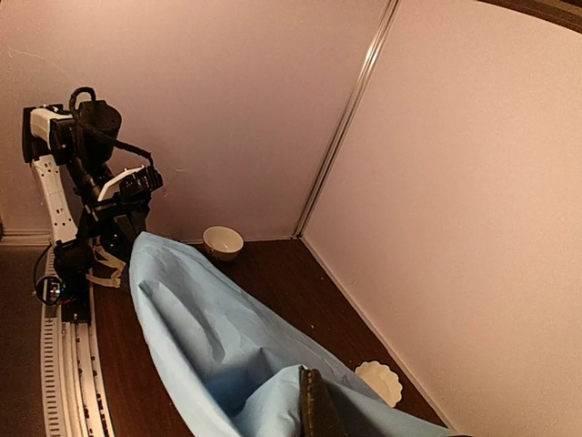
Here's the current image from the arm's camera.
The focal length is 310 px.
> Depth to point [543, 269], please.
49.8 centimetres.
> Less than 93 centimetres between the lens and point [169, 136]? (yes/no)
Yes.
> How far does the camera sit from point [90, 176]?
34.2 centimetres.
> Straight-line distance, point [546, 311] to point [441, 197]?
37.9 centimetres.
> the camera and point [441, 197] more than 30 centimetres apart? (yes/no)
Yes.
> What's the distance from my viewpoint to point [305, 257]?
104.2 centimetres.
